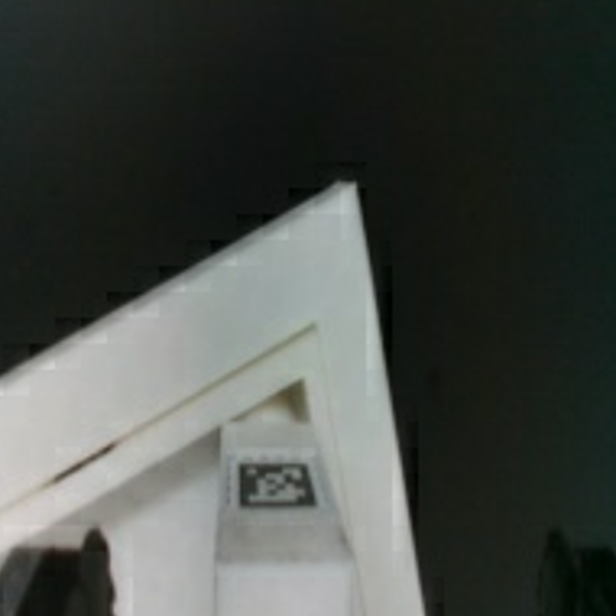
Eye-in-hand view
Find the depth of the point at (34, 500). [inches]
6.2 in.
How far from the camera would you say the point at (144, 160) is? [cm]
17.9 cm.
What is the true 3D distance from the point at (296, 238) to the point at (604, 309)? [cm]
13.2 cm.
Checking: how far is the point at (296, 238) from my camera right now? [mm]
161 mm.
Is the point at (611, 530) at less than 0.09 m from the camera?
No.
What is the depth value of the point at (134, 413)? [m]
0.160 m.
